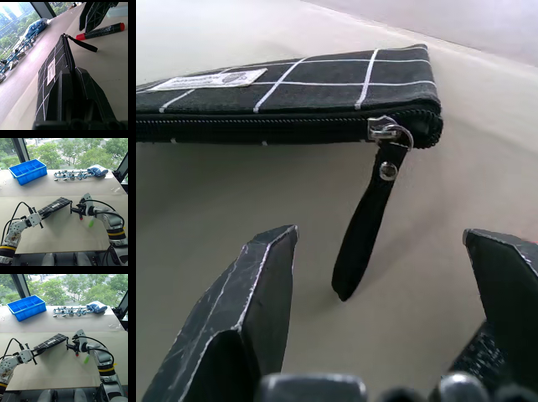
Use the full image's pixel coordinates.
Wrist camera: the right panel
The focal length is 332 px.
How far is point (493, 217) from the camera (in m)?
0.144
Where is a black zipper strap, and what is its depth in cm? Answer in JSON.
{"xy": [369, 226], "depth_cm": 12.4}
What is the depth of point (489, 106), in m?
0.181
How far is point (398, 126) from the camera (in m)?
0.115
